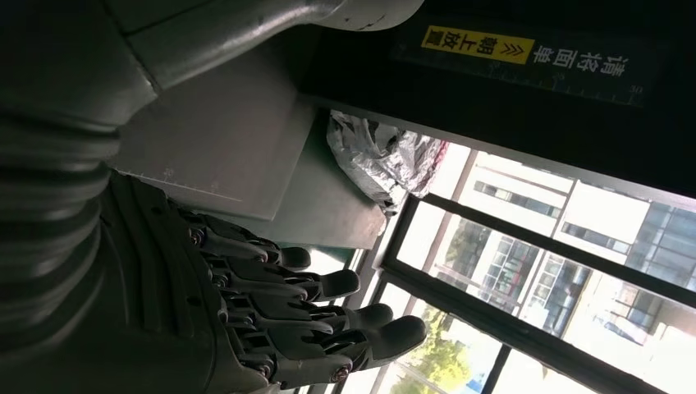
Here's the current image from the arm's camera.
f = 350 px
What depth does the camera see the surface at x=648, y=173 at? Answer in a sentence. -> The surface at x=648, y=173 sits 24.6 centimetres from the camera.
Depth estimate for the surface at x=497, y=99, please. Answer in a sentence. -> Along the camera's viewing axis, the surface at x=497, y=99 is 30.1 centimetres out.
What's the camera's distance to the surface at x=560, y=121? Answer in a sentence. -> The surface at x=560, y=121 sits 27.6 centimetres from the camera.
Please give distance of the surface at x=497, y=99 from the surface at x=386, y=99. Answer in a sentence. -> The real-world distance between the surface at x=497, y=99 and the surface at x=386, y=99 is approximately 10.2 centimetres.
